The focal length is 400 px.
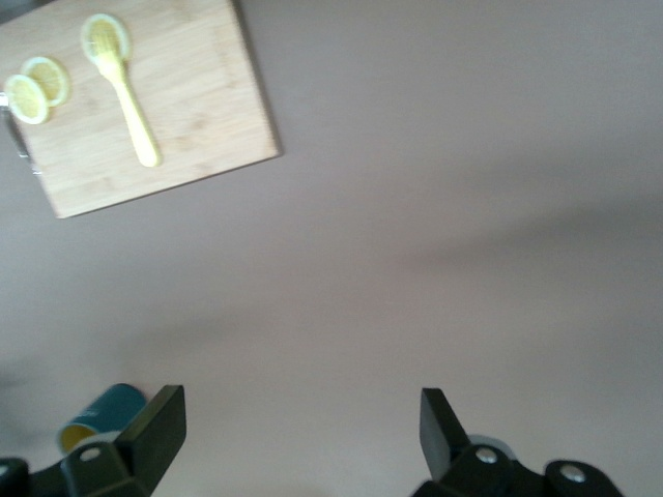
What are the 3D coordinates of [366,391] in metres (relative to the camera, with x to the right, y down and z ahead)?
(0.046, 0.206, 0.581)

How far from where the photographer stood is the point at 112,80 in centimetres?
48.1

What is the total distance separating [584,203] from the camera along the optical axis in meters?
0.461

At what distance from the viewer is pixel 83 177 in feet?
1.745

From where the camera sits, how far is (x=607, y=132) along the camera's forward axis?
0.436 metres

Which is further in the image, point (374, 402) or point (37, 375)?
point (37, 375)

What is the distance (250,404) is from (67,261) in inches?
13.80

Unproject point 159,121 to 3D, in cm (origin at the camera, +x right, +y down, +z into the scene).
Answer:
(-21.8, -16.0, 49.7)

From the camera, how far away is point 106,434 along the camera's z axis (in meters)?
0.562

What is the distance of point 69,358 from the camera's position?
0.652 metres

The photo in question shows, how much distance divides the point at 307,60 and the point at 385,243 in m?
0.239

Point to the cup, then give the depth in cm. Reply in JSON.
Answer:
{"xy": [98, 414], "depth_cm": 58.1}

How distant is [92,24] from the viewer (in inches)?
18.34

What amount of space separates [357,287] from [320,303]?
0.058m

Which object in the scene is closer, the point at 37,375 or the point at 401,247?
the point at 401,247

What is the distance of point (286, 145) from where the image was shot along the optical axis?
0.496 metres

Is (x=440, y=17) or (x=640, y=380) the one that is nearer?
(x=440, y=17)

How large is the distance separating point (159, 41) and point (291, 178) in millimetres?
221
